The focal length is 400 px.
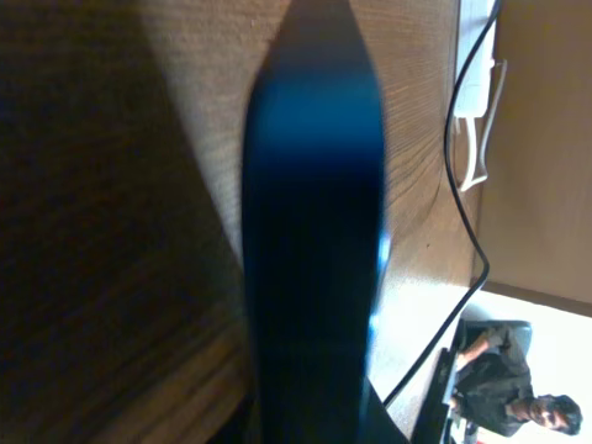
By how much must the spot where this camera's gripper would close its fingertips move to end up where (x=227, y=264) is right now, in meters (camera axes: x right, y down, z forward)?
(-0.024, -0.022, 0.021)

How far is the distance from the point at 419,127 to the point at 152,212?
0.234 meters

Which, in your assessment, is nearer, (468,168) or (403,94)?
(403,94)

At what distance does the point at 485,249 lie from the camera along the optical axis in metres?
0.718

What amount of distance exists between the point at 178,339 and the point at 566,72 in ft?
2.287

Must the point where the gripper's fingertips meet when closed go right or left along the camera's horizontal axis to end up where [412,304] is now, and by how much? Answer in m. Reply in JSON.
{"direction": "right", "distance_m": 0.095}

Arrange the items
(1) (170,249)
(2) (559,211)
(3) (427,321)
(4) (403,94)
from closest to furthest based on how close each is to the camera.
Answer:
(1) (170,249), (4) (403,94), (3) (427,321), (2) (559,211)

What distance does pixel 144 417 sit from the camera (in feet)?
0.224

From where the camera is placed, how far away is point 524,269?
2.285ft

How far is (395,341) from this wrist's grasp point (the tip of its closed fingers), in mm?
227

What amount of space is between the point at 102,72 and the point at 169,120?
1.8cm

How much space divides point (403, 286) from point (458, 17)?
0.794 ft

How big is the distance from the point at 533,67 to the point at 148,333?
696 mm

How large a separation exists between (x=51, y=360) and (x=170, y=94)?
0.059m

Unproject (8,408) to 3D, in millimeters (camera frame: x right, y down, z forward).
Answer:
(-49, 32, 71)

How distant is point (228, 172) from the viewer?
4.41 inches

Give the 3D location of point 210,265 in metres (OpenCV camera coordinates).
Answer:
(-0.023, 0.012, 0.110)

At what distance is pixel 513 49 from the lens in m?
0.602

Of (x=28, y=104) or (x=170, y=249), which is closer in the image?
(x=28, y=104)

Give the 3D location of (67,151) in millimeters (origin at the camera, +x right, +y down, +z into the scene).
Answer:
(-41, -13, 74)

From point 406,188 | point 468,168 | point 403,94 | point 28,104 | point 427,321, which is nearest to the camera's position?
point 28,104

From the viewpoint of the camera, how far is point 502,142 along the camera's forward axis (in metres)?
0.650

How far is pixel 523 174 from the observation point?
650mm

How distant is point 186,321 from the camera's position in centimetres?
10.5

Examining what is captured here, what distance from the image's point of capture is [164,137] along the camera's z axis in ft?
0.302

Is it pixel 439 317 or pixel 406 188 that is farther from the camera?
pixel 439 317

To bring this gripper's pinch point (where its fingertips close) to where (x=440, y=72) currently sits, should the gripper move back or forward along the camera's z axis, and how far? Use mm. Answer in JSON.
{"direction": "forward", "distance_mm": 220}
